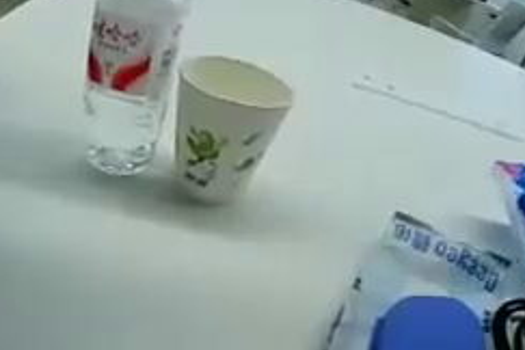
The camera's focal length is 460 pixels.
Along its longest axis, how long is the paper cup at column 234, row 106? Answer in a sentence.

My estimate is 9.3 centimeters.

I'm curious how wide the paper cup at column 234, row 106 is. Tell me briefly.

About 5.9 centimeters across.

Estimate how far from the lens the paper cup at column 234, row 106 is. Answer in a sentence.

It's about 24.8 centimeters away.

